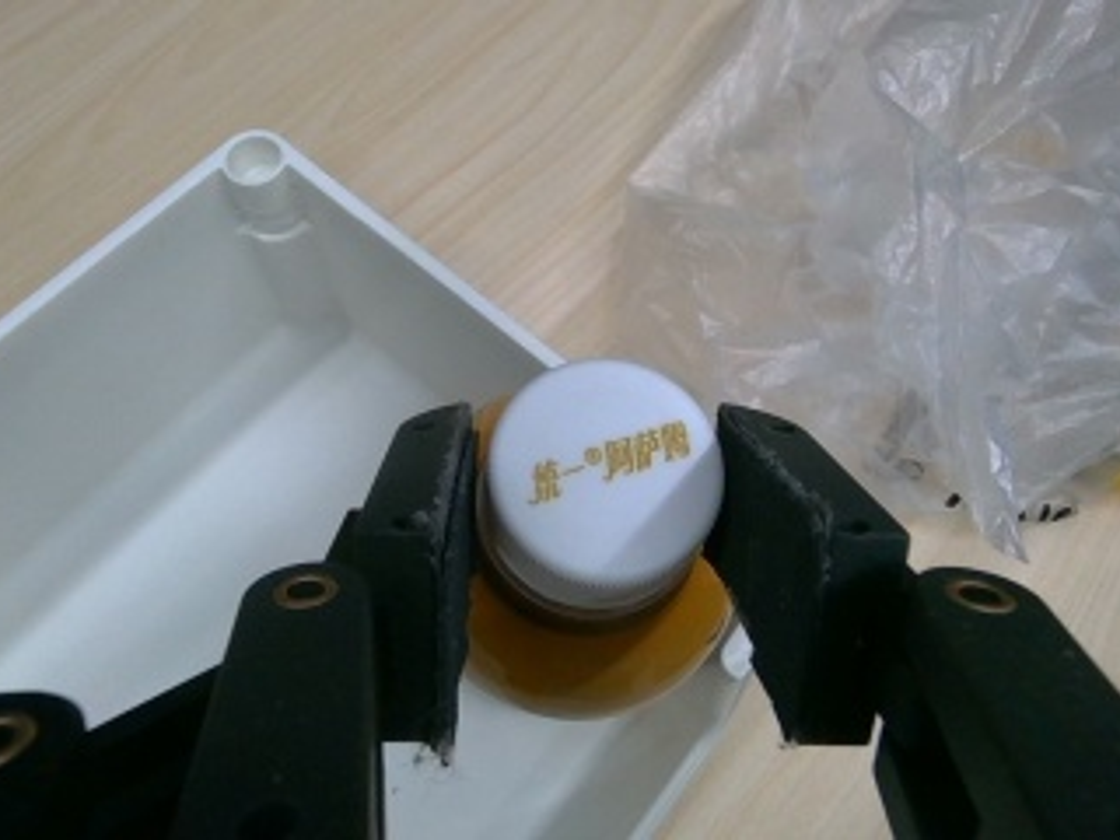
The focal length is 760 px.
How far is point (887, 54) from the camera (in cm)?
22.7
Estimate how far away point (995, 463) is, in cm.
21.1
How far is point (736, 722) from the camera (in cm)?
23.7
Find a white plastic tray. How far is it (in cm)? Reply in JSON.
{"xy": [127, 460], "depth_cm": 25.5}
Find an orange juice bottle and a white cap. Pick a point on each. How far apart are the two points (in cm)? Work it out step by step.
Orange juice bottle: pixel (596, 621), depth ≈ 9.3 cm
White cap: pixel (603, 484), depth ≈ 8.7 cm
Offset in the image plane ≈ 1.7 cm
Depth offset = 9.3 - 8.7 = 0.6 cm
Distance = √(offset in the image plane² + depth offset²) = √(1.7² + 0.6²) = 1.8 cm
